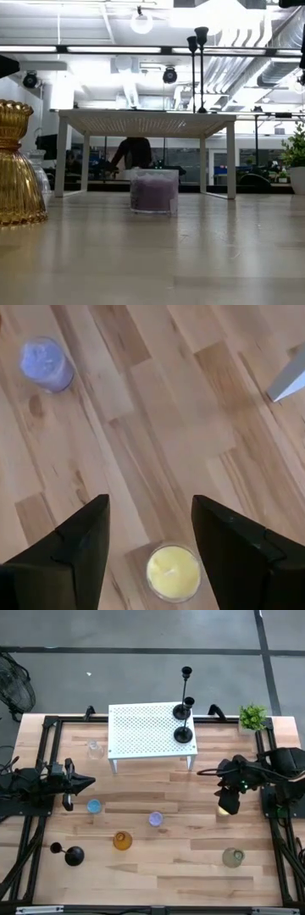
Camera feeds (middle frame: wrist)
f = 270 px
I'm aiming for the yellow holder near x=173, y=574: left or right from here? Should be right.
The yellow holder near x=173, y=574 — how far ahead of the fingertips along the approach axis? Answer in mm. Approx. 106 mm.
